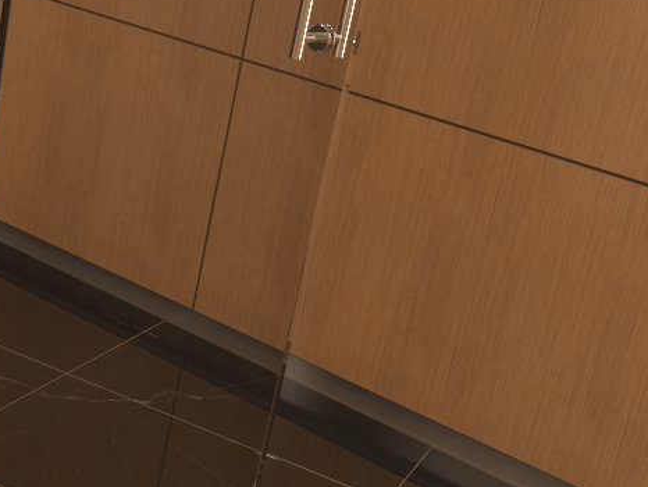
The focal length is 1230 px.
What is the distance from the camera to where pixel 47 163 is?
101 inches

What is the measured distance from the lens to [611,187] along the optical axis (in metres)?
3.21

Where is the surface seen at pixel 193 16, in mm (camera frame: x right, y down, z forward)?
(-245, -430, 2319)

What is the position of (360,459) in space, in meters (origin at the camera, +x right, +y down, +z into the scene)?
(0.10, 0.60, 3.47)

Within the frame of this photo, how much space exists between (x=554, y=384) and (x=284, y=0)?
157 cm

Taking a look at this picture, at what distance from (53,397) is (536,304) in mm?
1357

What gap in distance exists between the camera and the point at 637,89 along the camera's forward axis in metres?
3.14

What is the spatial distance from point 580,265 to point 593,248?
6 cm

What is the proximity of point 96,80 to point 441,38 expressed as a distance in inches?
48.3

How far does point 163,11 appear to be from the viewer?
7.73ft

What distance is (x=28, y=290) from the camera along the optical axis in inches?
105

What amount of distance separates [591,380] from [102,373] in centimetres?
138

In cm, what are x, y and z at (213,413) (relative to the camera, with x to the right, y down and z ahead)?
(-22, 34, 243)

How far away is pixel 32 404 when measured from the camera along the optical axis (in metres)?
2.70

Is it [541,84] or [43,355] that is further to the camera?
[541,84]

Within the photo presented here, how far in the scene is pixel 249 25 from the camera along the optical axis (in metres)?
2.26

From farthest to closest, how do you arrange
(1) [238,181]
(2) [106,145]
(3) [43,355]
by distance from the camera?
(3) [43,355] → (2) [106,145] → (1) [238,181]

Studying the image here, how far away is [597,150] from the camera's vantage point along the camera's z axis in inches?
127

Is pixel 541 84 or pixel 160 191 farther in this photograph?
pixel 541 84

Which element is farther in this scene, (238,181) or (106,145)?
(106,145)

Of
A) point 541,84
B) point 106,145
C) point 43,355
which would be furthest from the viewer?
point 541,84

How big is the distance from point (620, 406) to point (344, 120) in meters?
1.09

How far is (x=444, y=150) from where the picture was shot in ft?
11.3
